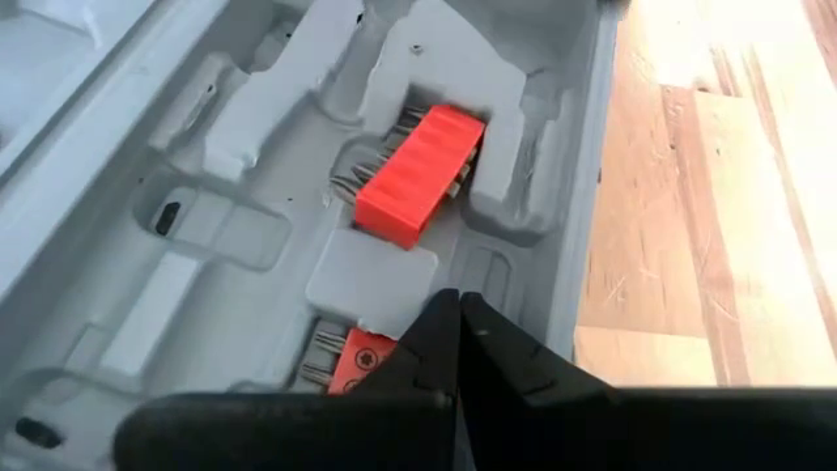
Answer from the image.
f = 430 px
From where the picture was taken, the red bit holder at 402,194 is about 10.7 centimeters away.
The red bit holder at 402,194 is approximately 1.7 centimeters in width.
